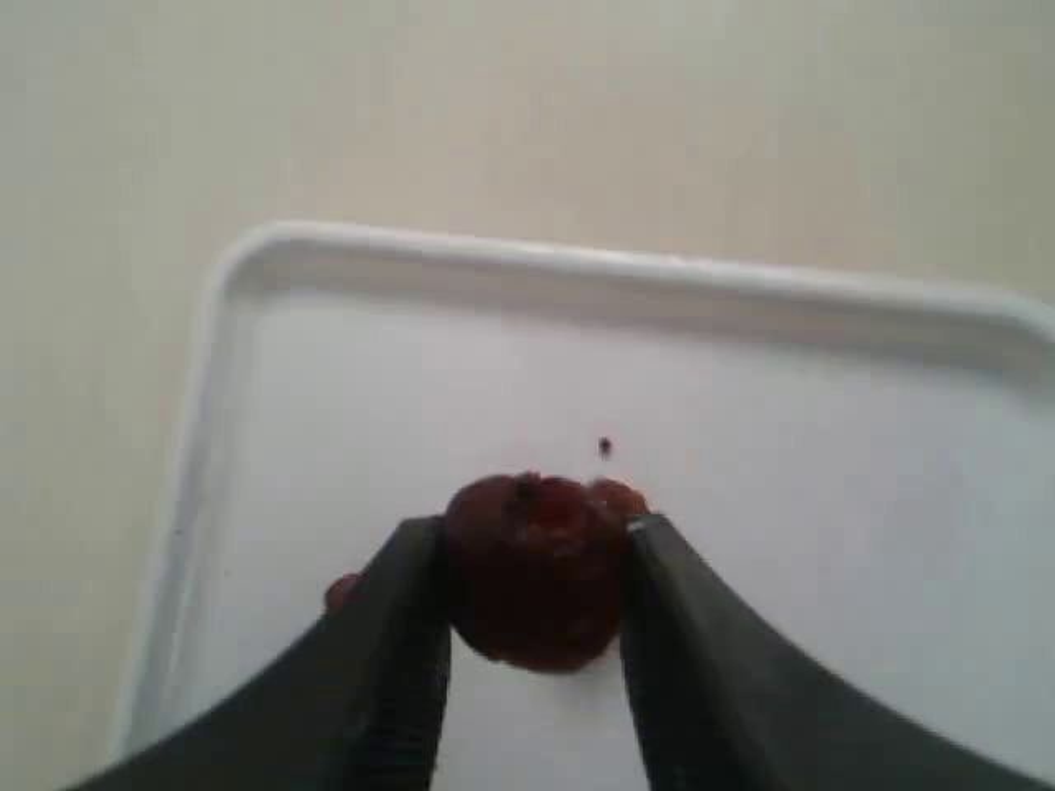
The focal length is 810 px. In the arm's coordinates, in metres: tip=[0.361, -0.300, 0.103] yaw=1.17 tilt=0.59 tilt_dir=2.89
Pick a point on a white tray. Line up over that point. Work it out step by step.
White tray: at (844, 437)
Spot straight below the gripper: (536, 574)
Error right in the picture: about 0.079 m
Error up in the picture: about 0.034 m
Picture right, in the arm's axes = (cos(yaw), sin(yaw)) = (cos(1.17), sin(1.17)) = (0.390, 0.921)
Picture up, in the arm's axes = (-sin(yaw), cos(yaw)) = (-0.921, 0.390)
Move = error right * picture right + error up * picture up = 0.079 * (0.390, 0.921) + 0.034 * (-0.921, 0.390) = (-0.001, 0.086) m
Goal = tip + move = (0.361, -0.300) + (-0.001, 0.086) = (0.360, -0.214) m
Length of the move = sqrt((-0.001)^2 + 0.086^2) = 0.086 m
Already lined up (within 0.02 m)? 0.086 >= 0.02, so no
